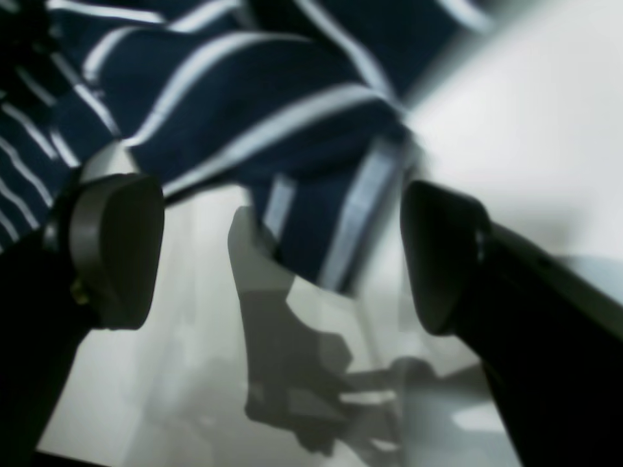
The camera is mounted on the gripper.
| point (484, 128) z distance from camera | 10.3 centimetres. |
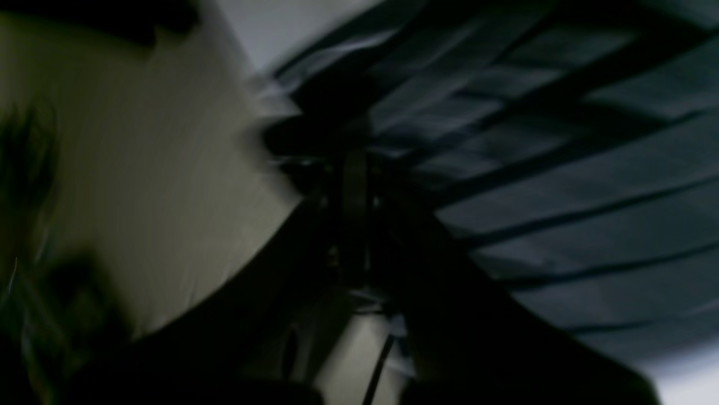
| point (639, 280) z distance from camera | 15.8 centimetres. |
